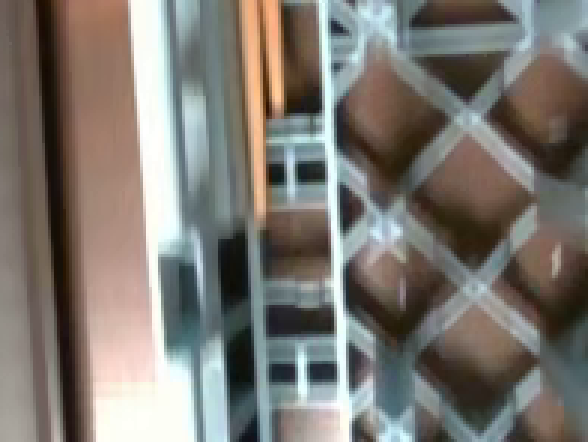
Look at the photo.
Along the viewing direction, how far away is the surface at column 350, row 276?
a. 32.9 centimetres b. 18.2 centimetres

a

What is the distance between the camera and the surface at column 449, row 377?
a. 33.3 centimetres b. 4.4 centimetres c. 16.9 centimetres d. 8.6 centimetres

a

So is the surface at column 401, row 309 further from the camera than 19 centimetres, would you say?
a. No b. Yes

b

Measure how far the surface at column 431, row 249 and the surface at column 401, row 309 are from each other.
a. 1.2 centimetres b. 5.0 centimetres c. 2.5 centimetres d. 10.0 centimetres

c

